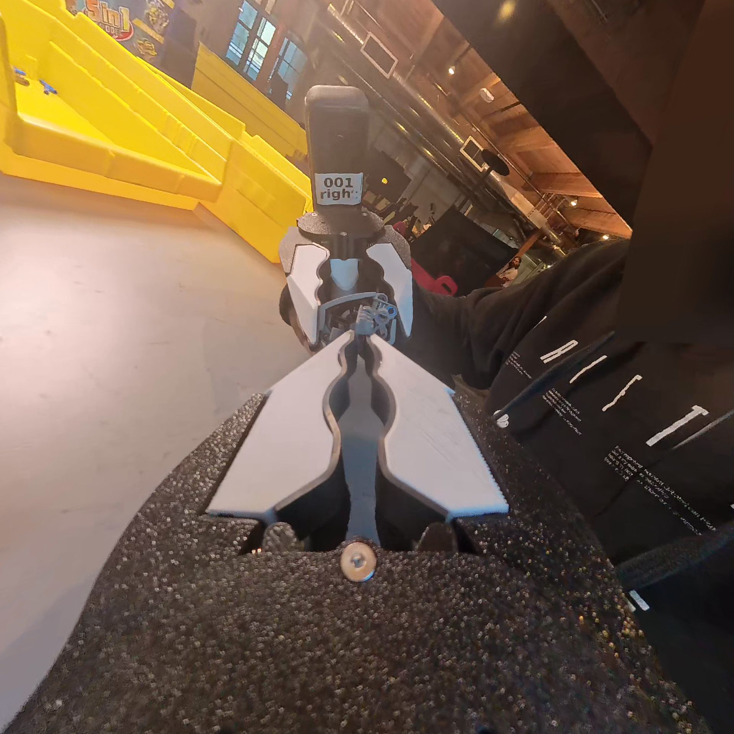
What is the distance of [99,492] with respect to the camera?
133mm

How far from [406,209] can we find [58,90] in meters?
4.62

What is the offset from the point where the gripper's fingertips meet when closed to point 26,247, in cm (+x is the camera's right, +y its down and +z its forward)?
(-22.4, -6.4, 5.0)

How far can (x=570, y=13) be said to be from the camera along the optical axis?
2.68 meters

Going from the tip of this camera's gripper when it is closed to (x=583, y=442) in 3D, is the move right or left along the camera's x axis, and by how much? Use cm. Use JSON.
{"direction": "right", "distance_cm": 16.3}

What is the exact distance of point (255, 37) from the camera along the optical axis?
3.92 m

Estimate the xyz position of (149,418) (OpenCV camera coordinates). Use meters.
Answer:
(-0.120, 0.029, 0.170)

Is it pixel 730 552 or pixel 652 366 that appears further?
pixel 652 366

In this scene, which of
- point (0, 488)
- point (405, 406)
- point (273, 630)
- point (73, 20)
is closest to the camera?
point (273, 630)

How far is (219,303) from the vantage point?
292mm

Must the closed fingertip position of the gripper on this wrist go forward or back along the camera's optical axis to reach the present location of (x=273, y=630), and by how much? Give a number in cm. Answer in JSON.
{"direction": "back", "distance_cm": 10.8}

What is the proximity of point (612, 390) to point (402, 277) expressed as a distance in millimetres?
185

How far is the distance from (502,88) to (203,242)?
589.5 centimetres

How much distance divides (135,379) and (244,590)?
0.590 ft

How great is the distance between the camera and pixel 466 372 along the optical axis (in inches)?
17.98

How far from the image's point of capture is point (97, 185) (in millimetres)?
292

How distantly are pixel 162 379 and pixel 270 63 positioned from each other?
572.6 cm

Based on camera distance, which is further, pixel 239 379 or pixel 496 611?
pixel 239 379

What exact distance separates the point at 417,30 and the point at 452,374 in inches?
234.02

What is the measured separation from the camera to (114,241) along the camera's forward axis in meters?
0.26

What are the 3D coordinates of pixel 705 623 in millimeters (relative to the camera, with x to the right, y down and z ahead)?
(164, 124, 149)

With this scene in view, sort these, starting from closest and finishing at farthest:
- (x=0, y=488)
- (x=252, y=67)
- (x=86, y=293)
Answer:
(x=0, y=488), (x=86, y=293), (x=252, y=67)

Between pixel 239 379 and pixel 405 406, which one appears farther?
pixel 239 379

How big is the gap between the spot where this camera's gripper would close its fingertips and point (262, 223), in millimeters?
354

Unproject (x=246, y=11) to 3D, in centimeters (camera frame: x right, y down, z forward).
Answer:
(-145.7, -429.3, 372.1)

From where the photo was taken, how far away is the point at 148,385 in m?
0.18

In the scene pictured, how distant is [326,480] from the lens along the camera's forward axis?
70 millimetres
